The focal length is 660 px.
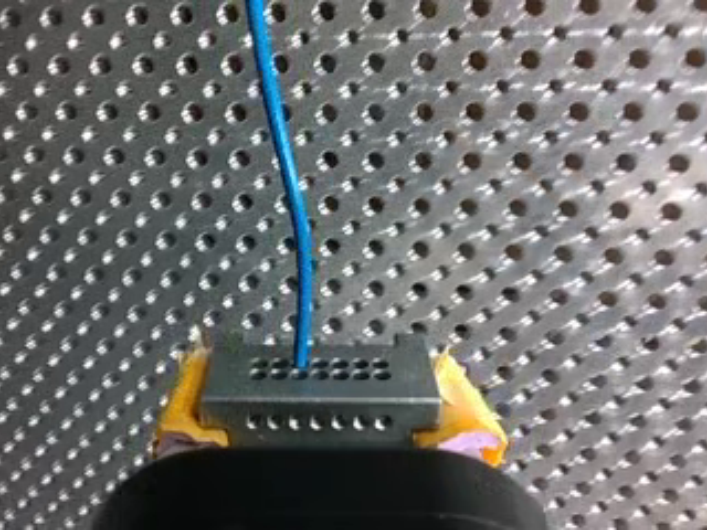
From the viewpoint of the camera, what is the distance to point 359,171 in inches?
11.50

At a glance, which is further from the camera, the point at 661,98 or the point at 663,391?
the point at 663,391

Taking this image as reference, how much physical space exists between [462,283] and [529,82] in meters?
0.09

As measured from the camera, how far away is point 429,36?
10.65 inches

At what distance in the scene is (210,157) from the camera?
11.71 inches

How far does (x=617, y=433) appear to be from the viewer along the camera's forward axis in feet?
1.06

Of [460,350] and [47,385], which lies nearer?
[460,350]

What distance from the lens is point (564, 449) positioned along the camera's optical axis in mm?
327

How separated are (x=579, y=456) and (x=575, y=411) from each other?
2.6 centimetres

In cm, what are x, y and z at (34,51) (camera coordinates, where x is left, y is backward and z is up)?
(14.2, -29.1, 9.5)

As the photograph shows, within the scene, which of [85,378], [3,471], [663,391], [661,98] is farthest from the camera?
[3,471]

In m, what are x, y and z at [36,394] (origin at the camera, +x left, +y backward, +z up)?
(0.175, -0.357, -0.071)

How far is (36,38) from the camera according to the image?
0.29 m

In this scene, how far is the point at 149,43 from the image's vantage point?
0.28 meters

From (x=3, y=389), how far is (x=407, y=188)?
25.0cm

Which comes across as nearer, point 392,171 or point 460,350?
point 392,171

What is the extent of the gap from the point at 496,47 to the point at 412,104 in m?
0.04

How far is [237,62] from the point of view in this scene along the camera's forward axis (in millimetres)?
286

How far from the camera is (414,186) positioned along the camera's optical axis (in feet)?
0.96

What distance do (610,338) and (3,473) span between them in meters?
0.34

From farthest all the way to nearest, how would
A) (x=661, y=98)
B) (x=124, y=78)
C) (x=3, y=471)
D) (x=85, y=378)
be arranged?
(x=3, y=471) → (x=85, y=378) → (x=124, y=78) → (x=661, y=98)

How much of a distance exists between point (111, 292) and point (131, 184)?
59 mm

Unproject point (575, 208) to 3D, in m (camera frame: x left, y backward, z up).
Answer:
(-0.093, -0.289, 0.024)
